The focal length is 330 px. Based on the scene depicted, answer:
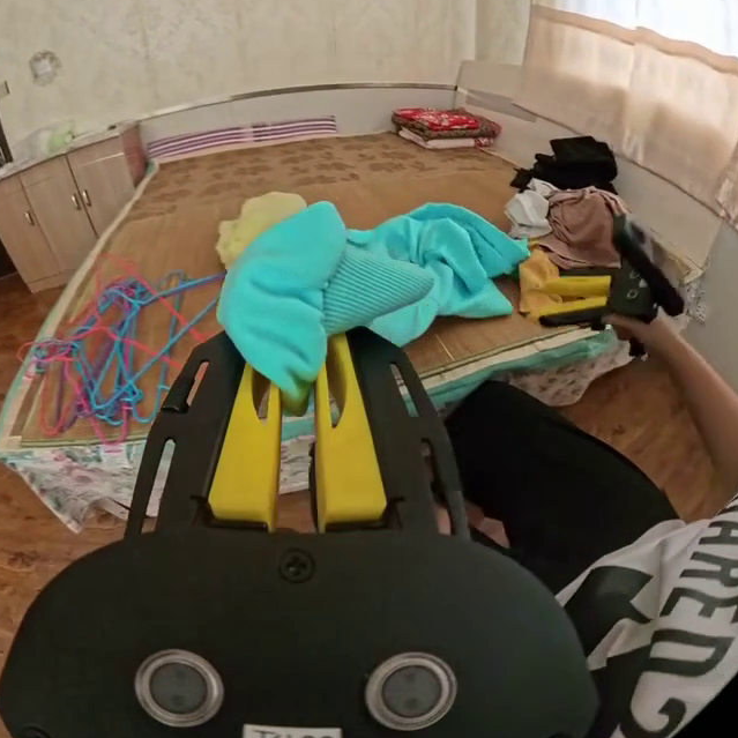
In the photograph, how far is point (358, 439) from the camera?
0.265ft

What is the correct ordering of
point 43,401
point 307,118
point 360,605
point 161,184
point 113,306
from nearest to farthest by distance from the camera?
point 360,605 < point 43,401 < point 113,306 < point 161,184 < point 307,118

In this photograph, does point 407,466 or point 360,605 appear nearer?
point 360,605

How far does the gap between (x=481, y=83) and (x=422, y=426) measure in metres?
2.555

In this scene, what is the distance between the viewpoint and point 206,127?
4.756 feet

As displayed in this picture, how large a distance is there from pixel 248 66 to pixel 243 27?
10.19 inches

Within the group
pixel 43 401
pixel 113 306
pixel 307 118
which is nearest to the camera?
pixel 43 401

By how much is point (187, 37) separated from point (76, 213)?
125.5 cm

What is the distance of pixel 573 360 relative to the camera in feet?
2.261

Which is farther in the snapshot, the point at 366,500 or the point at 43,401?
the point at 43,401

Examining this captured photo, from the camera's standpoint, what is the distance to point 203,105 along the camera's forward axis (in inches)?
53.22

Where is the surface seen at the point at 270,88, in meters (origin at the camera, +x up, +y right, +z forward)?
(1.699, -0.532, 1.437)

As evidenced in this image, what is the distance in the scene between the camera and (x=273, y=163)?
138.7 cm

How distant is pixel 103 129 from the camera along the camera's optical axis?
3.794 feet

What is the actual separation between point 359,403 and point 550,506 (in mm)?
394

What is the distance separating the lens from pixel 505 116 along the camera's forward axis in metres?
1.556

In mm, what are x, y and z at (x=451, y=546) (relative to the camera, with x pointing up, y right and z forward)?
(-34, 16, 58)

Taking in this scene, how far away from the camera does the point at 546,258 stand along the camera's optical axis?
70.3cm

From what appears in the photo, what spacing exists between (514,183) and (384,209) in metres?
0.737

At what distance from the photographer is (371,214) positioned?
38.65 inches

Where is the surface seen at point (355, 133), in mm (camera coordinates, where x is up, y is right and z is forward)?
(1556, -34, 1813)

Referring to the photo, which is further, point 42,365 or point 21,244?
point 21,244

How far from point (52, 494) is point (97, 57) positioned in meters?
2.285
